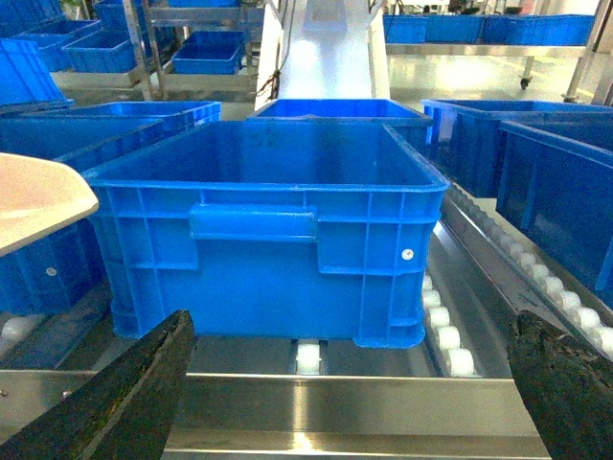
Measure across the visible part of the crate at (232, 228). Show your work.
Physical span ≈ 28.8 cm
Endpoints: (94, 223), (429, 237)
Span in pixels = sqrt((429 - 94)^2 + (237 - 223)^2) = 335 px
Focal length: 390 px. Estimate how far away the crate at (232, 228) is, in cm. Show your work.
Distance = focal length * physical span / span in pixels = 390 * 28.8 / 335 = 33.5 cm
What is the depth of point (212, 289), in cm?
35.6
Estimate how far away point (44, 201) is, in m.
0.280
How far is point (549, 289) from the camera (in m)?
0.513
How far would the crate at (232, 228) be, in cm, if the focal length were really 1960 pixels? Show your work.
Distance = focal length * physical span / span in pixels = 1960 * 28.8 / 335 = 168.5 cm
